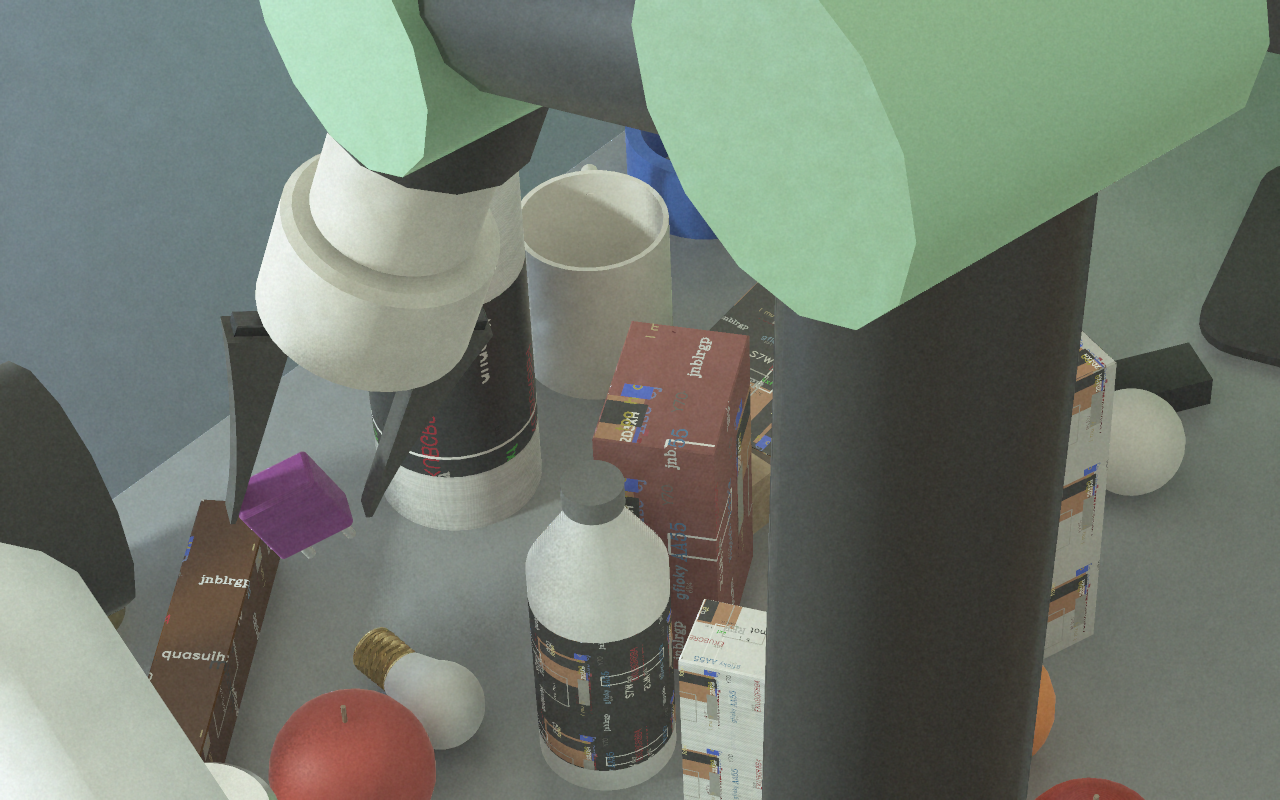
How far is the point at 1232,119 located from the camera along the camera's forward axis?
79.15 inches

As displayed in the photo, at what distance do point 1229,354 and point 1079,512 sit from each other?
26.1cm

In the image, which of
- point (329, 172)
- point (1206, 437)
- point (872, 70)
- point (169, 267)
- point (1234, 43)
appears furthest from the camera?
point (169, 267)

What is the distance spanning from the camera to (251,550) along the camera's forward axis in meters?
1.717

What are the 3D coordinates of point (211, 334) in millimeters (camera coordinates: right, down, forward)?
(-291, -44, 2271)

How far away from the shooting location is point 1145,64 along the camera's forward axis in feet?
2.603

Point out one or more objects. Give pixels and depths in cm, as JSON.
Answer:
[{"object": "mug", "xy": [595, 298], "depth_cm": 180.1}, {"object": "ball", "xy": [1143, 443], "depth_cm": 174.5}]

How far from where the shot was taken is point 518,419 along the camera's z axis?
175.2cm

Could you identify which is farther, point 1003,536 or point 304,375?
point 304,375

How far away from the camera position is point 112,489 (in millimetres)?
2266

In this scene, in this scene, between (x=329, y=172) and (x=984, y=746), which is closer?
(x=984, y=746)

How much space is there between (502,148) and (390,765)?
0.493m

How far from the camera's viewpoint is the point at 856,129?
0.767 m

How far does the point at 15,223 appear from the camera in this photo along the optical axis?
2073mm

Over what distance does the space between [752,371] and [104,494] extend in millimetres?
667

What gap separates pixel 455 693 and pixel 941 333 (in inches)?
32.95

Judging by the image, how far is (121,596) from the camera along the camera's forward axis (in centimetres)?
122.4

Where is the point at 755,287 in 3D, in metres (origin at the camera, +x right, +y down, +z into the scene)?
(0.064, -0.063, 1.863)
